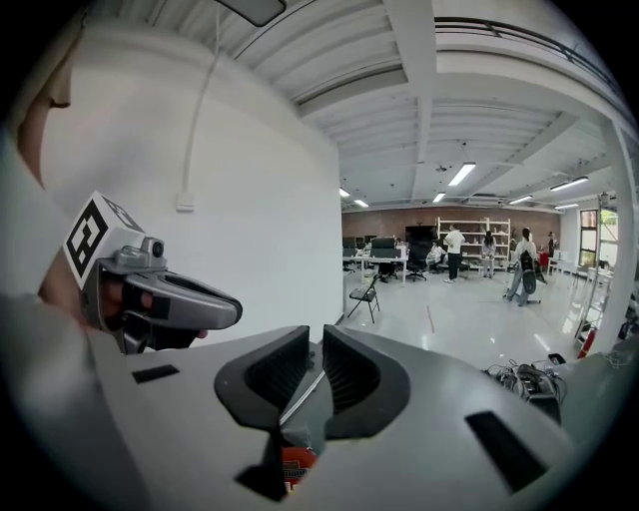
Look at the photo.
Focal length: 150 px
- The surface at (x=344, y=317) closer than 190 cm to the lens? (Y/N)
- N
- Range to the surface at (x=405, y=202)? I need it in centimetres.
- approx. 483 cm
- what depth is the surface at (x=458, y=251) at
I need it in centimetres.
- approx. 341 cm
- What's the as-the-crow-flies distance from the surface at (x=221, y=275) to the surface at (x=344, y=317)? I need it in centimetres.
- approx. 225 cm
